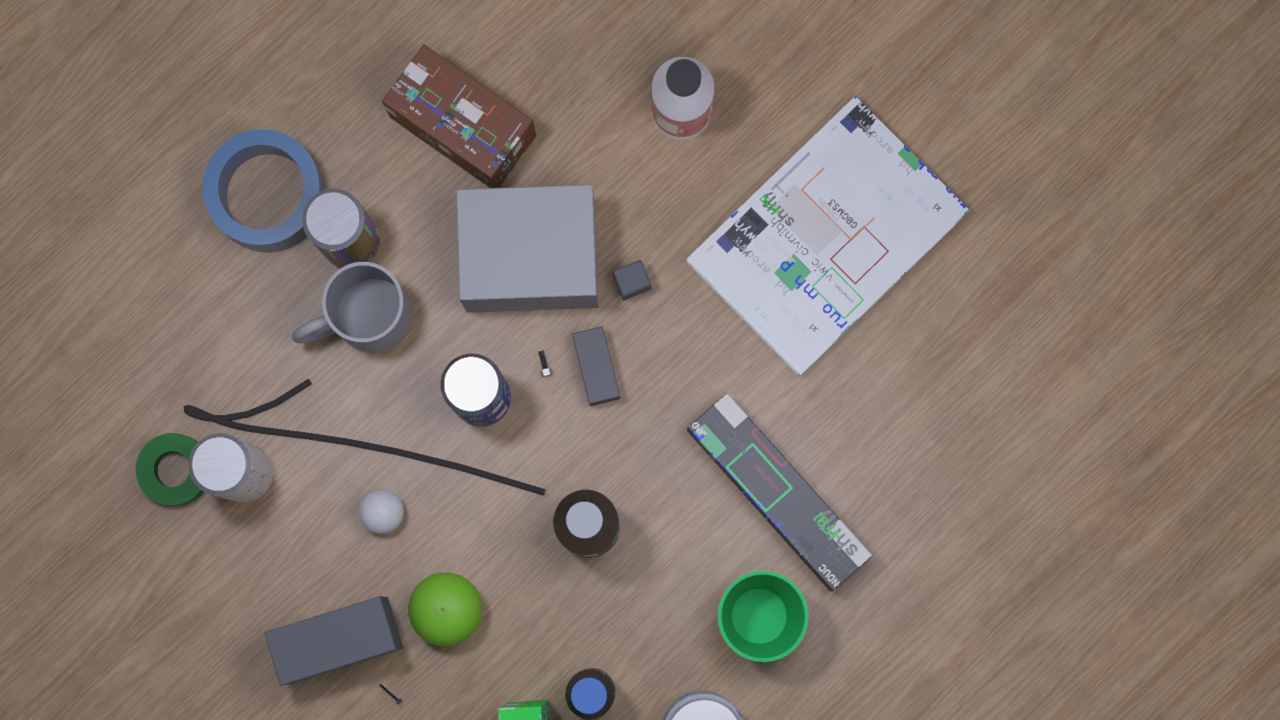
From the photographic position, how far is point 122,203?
2.295m

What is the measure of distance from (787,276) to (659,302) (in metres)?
0.118

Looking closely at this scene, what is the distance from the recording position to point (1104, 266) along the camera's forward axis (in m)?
2.288

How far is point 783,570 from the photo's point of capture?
2.261 metres

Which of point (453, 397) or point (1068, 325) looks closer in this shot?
point (453, 397)

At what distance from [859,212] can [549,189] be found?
28.5 cm

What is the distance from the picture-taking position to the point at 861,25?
90.95 inches

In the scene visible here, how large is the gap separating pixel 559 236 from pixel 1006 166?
0.419 meters

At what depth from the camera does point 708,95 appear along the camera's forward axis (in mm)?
2192

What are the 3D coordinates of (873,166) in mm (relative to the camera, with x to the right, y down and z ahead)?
(210, -174, 2279)

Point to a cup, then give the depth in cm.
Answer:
[763,616], 225.3 cm

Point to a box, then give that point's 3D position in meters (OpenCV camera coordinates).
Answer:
(459, 117), at (-0.158, -0.213, 2.226)

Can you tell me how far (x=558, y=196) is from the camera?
2201mm

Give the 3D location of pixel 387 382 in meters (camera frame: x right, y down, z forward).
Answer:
(-0.227, 0.020, 2.279)

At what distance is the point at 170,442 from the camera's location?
7.397 ft

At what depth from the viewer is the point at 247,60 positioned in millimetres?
2308

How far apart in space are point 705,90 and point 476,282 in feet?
0.845

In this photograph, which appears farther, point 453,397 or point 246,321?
point 246,321
